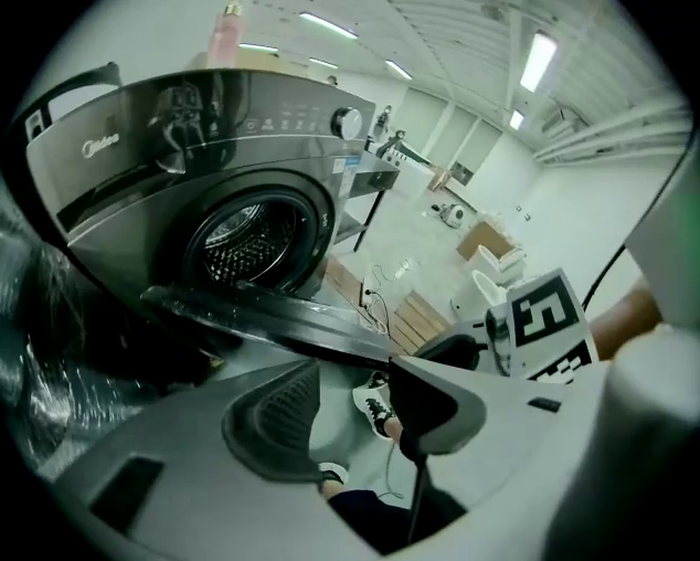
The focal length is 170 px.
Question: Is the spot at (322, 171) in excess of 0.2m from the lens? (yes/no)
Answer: yes

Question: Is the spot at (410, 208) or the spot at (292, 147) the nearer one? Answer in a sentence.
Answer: Of the spot at (410, 208) and the spot at (292, 147), the camera is closer to the spot at (292, 147).

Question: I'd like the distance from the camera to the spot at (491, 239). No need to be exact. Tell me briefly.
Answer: The depth of the spot at (491, 239) is 2.0m.

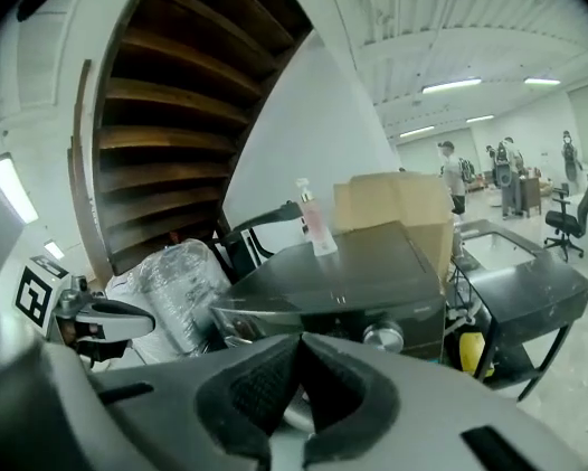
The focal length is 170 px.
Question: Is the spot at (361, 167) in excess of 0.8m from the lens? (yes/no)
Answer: yes

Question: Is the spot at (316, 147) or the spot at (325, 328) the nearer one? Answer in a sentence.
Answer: Of the spot at (316, 147) and the spot at (325, 328), the camera is closer to the spot at (325, 328).

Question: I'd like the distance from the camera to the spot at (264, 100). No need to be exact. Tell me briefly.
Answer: The depth of the spot at (264, 100) is 1.3m.

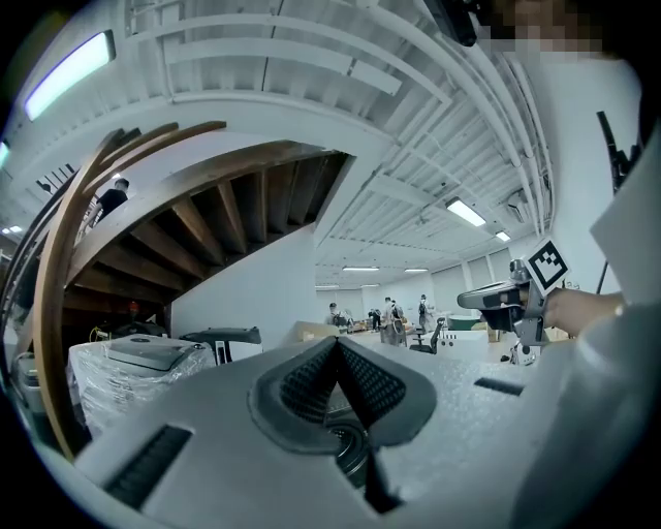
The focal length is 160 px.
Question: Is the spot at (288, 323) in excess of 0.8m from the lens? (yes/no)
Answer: yes

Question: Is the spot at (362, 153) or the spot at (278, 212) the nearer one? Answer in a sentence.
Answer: Of the spot at (362, 153) and the spot at (278, 212), the camera is closer to the spot at (362, 153).

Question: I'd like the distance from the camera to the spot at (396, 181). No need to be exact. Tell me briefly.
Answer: The depth of the spot at (396, 181) is 1.6m.

